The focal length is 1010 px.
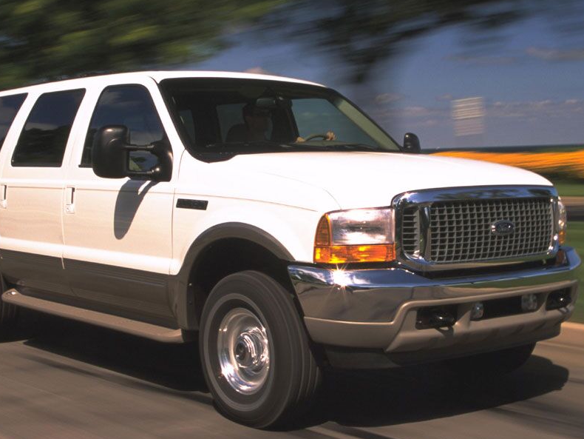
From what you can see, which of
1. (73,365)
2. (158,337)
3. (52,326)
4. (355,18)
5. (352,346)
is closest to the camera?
(352,346)

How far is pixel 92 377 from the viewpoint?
21.9 feet

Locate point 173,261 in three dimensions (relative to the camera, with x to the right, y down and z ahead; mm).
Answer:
(-702, 249, 5954)

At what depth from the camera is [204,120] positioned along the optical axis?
6.40 meters

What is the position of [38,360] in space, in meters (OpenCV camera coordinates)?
(-1.83, 1.02, 7.27)

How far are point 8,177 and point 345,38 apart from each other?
18.6 ft

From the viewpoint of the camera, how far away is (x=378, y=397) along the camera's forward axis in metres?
6.14

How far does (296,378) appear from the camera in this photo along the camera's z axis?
5133mm

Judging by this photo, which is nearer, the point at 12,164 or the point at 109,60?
the point at 12,164

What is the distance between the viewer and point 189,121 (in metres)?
6.32

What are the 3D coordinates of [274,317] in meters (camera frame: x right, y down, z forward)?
(-0.09, 0.50, 5.20)

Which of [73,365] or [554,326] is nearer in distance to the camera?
[554,326]

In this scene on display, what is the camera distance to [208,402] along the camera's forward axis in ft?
19.7

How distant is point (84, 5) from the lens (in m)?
13.7

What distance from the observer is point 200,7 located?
12.9 metres

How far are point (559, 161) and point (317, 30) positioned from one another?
2381 cm

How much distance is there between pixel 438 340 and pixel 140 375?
250 centimetres

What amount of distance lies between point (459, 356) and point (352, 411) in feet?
2.71

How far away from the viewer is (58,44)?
14.0 metres

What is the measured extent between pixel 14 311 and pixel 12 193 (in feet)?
3.26

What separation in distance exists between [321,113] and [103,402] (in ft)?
8.33

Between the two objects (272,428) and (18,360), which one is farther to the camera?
(18,360)

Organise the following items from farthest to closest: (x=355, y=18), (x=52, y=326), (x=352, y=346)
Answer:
1. (x=355, y=18)
2. (x=52, y=326)
3. (x=352, y=346)
